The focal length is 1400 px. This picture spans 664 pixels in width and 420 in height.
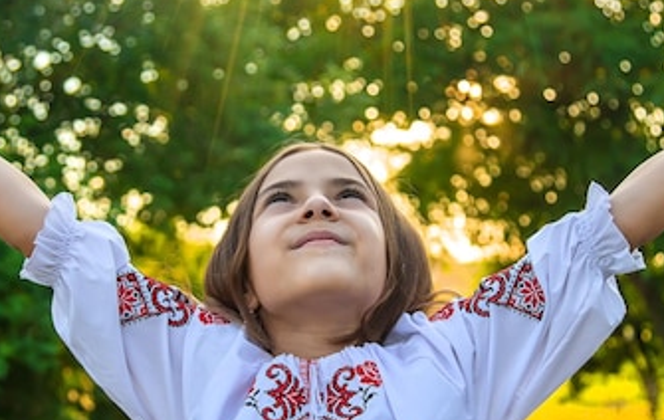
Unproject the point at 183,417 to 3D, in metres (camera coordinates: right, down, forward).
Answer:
(-0.24, 0.34, 2.28)

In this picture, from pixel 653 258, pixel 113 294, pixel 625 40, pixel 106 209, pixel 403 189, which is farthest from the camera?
pixel 653 258

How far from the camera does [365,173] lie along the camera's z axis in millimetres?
2522

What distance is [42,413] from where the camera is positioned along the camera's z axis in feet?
35.6

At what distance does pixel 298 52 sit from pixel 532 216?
4.84 m

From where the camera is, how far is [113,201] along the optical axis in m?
10.7

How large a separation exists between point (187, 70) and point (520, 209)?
8.48 meters

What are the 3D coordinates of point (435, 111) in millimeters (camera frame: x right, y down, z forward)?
(1224, -1165, 16676)

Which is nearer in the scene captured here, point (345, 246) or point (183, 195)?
point (345, 246)

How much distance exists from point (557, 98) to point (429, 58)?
1753mm

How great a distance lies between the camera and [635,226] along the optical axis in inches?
87.8

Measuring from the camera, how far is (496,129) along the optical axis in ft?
57.0

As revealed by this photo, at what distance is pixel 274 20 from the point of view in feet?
50.7

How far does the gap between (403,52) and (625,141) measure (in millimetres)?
2763

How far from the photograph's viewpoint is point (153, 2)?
418 inches

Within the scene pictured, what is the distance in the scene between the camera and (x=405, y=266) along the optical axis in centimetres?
250

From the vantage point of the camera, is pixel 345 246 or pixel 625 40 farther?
pixel 625 40

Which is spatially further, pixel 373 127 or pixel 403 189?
pixel 373 127

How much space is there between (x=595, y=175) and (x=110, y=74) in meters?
6.73

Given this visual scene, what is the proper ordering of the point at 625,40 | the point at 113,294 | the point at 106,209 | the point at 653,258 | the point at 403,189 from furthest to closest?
the point at 653,258, the point at 625,40, the point at 106,209, the point at 403,189, the point at 113,294

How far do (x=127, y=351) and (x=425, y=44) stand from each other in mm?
13283

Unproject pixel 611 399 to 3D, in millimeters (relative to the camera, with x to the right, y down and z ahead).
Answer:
(7265, 4920, 36547)

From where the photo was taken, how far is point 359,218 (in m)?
2.35
